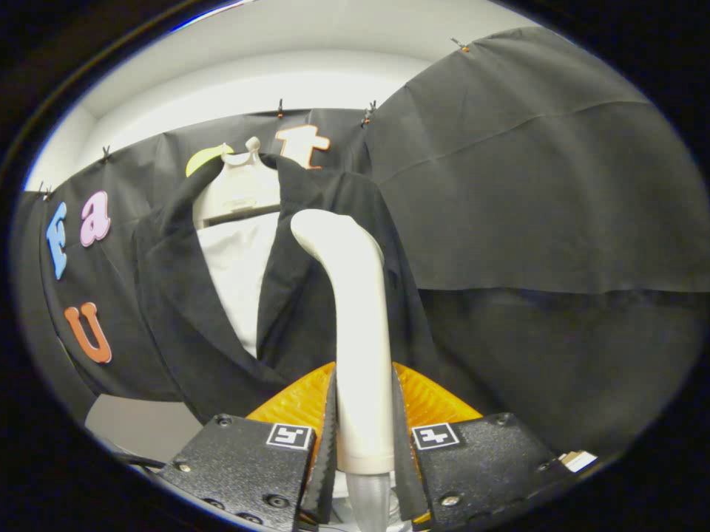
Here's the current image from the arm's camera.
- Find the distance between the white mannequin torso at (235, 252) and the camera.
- about 27.4 centimetres
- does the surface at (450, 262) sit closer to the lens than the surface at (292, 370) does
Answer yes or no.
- no
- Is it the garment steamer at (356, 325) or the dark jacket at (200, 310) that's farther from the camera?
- the dark jacket
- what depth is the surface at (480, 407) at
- about 59.0 centimetres
